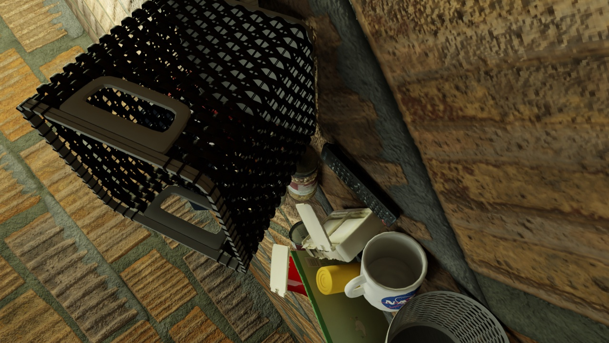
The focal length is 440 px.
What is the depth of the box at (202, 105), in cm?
88.9
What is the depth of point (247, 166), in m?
0.911
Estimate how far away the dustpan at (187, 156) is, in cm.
88.3
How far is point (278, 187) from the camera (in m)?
0.889
